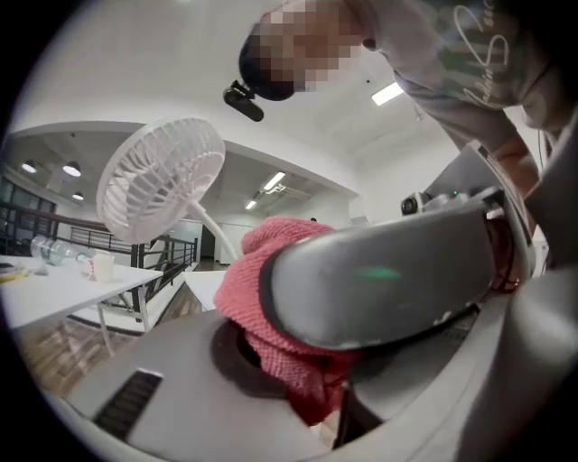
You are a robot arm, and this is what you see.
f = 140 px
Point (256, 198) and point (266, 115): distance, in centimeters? 340.7 cm
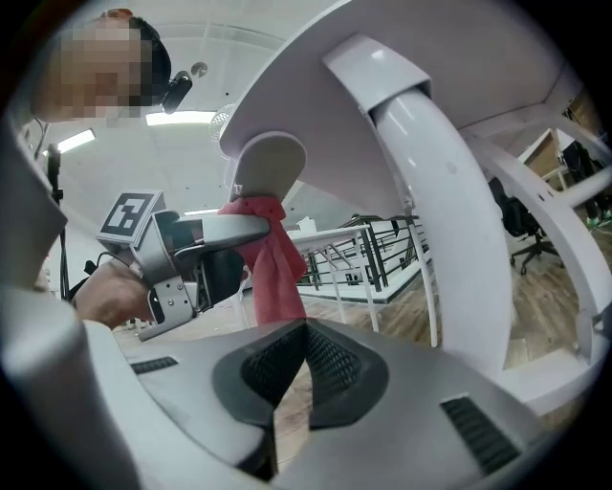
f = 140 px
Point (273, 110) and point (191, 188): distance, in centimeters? 499.9 cm
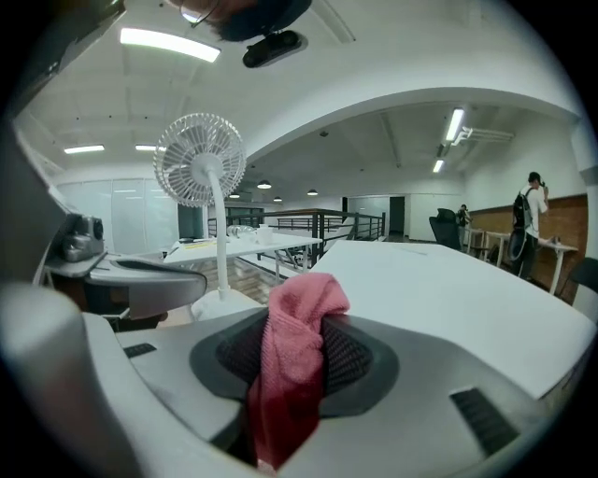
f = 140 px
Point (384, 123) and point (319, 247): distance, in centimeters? 364.2 cm
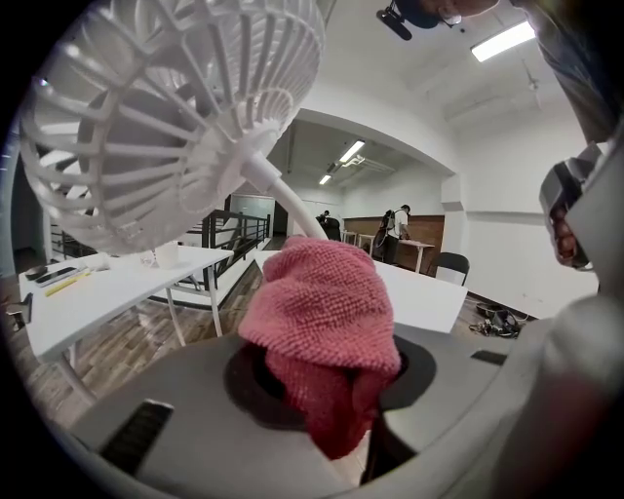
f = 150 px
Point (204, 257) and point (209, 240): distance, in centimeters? 104.2 cm
